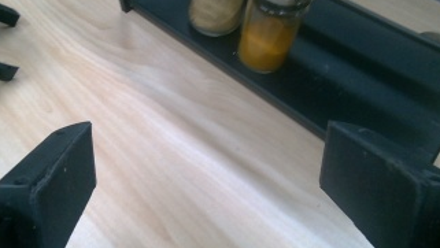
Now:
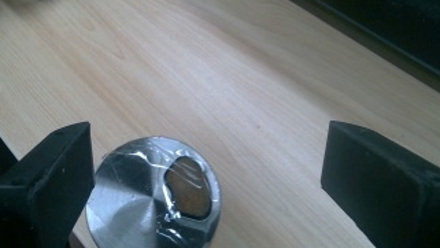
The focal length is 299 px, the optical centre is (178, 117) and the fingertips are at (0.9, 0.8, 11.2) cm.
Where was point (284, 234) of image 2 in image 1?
out of view
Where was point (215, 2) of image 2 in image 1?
[161, 79]
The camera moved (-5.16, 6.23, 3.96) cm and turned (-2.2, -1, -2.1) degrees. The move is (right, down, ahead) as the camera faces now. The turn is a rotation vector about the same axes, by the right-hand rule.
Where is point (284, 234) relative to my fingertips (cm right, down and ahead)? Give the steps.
In image 1: out of view, so can't triangulate
Estimated depth ≈ 20.8 cm
Right of the camera ≈ 7.4 cm
Down from the camera ≈ 8.3 cm
From the fingertips = (right, down, depth) − fingertips = (7.4, 8.3, 20.8) − (0.9, 0.8, 11.2) = (6.5, 7.5, 9.6) cm
Between the fingers? no
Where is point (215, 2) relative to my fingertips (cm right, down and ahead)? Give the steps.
In image 1: (161, 79)
Lens distortion: small
Without the rotation = (161, 79) rotated by (2.2, 1, 2.1) degrees = (168, 67)
Disparity in y = 67 − 2 = 65 px
Pixels from centre = 67 − 117 = -50 px
Depth = (focal length × move down − pixels from centre × move ahead) ÷ disparity = (299 × 6.23 − (-50) × 3.96) ÷ 65 = (1862.77 − (-198)) ÷ 65 = 2060.77 ÷ 65 = 31.7 cm
Right of the camera = (x − centre x) × depth ÷ focal length = (215 − 178) × 31.7 ÷ 299 = 3.9 cm
Down from the camera = (y − centre y) × depth ÷ focal length = (2 − 117) × 31.7 ÷ 299 = -12.2 cm
From the fingertips = (right, down, depth) − fingertips = (3.9, -12.2, 31.7) − (0.9, 0.8, 11.2) = (3.0, -13.0, 20.5) cm
Between the fingers? no
